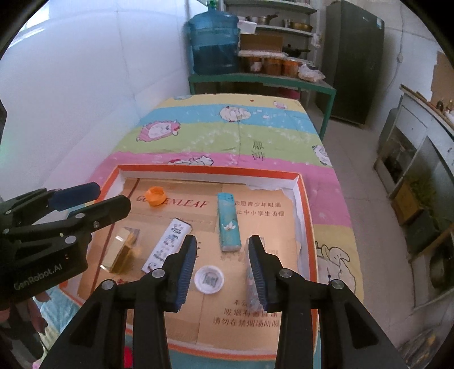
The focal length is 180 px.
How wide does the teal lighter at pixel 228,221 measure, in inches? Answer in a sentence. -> The breadth of the teal lighter at pixel 228,221 is about 0.9 in.
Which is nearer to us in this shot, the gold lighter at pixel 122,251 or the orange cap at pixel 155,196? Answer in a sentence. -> Between the gold lighter at pixel 122,251 and the orange cap at pixel 155,196, the one that comes first in depth is the gold lighter.
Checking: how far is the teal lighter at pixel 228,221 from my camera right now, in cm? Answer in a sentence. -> The camera is separated from the teal lighter at pixel 228,221 by 20.6 cm.
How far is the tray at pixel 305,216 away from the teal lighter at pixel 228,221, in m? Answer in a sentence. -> The teal lighter at pixel 228,221 lies at a distance from the tray at pixel 305,216 of about 0.094 m.
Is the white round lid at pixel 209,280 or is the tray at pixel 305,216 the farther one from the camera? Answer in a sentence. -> Out of the white round lid at pixel 209,280 and the tray at pixel 305,216, the one further from the camera is the tray.
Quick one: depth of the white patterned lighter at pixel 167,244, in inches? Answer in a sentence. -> The white patterned lighter at pixel 167,244 sits 7.4 in from the camera.
